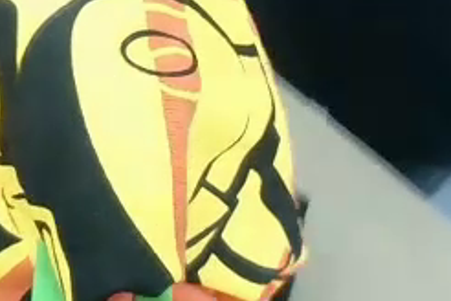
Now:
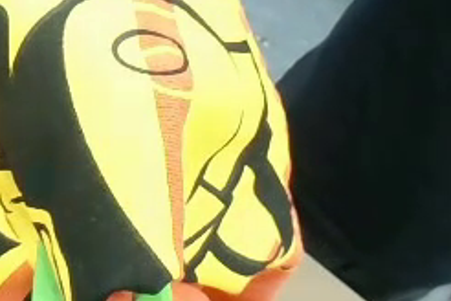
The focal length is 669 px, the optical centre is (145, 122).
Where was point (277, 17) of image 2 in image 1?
out of view
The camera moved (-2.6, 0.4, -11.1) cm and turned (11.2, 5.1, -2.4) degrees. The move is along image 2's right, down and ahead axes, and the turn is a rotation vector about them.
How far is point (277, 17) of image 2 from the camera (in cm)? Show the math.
In image 1: out of view, so can't triangulate
Estimated depth ≈ 200.6 cm
